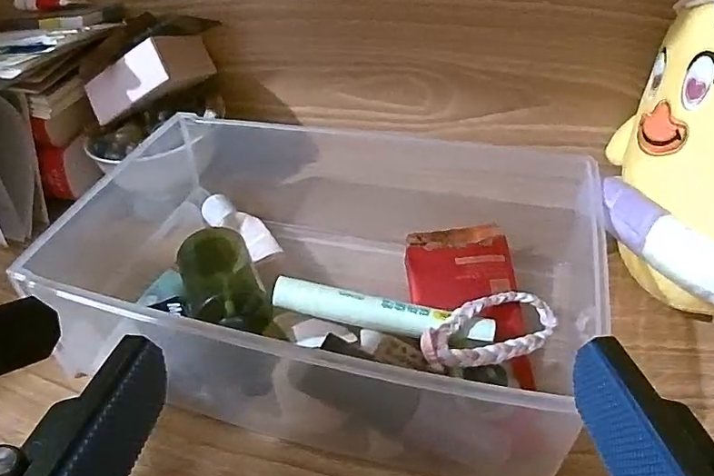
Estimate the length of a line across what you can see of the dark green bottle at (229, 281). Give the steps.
Actual size: about 3.7 cm
Edges: (185, 297), (255, 273)
Apparent size = sqrt((255 - 185)^2 + (297 - 273)^2) = 74 px
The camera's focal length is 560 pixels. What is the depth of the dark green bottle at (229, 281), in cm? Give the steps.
Distance = focal length * actual size / apparent size = 560 * 3.7 / 74 = 28.0 cm
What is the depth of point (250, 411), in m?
0.23
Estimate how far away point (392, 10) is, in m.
0.37
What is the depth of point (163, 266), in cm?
33.3
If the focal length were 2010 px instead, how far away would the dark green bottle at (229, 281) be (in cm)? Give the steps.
Distance = focal length * actual size / apparent size = 2010 * 3.7 / 74 = 100.5 cm
